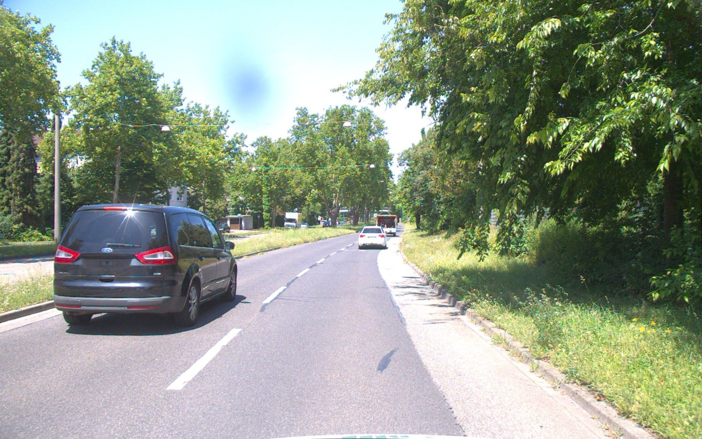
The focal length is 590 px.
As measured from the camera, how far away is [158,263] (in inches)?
292

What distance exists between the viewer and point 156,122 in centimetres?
4717

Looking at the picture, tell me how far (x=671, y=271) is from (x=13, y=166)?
2290 inches

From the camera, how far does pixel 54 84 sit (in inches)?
969

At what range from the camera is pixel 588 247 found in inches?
505

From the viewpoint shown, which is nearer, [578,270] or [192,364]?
[192,364]

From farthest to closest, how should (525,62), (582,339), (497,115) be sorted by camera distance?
(497,115), (525,62), (582,339)

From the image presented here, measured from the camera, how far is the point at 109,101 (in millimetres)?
40441

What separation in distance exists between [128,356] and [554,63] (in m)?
6.58

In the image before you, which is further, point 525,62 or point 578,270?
point 578,270

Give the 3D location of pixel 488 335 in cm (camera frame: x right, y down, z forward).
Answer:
(189, 163, 843)

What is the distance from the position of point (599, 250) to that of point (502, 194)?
2839mm

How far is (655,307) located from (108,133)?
43703 millimetres

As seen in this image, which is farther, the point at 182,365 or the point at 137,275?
the point at 137,275

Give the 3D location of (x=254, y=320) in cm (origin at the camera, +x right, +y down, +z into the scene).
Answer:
(-163, 159, 941)

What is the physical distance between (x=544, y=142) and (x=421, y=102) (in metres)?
6.59

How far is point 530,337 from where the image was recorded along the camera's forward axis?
710cm

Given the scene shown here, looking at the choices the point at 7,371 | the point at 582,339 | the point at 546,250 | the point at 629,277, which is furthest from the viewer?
the point at 546,250

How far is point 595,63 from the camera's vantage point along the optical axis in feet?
25.0

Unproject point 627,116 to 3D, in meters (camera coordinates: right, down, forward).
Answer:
(3.18, -1.11, 6.92)

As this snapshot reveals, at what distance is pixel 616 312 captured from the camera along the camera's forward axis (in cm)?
878

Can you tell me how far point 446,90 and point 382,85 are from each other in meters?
1.53

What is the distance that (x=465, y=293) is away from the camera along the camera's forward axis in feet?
38.1
